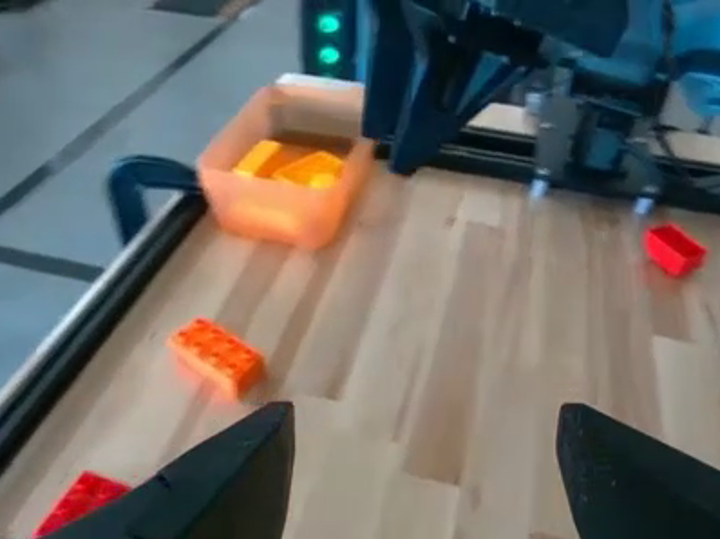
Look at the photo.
1. Which piece, right or left, would the orange block located at [221, 359] land in if the picture were sliced top to bottom at a point between the orange block located at [221, 359] and the red block located at [675, 250]? Format: JSON
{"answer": "left"}
2. Cutting away the image from the bottom up, is the red block located at [675, 250] gone before the orange block located at [221, 359]? Format: JSON
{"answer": "no"}
3. Does a tool sliding straight from the red block located at [675, 250] to the orange block located at [221, 359] move toward the image's right edge? Format: JSON
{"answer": "no"}
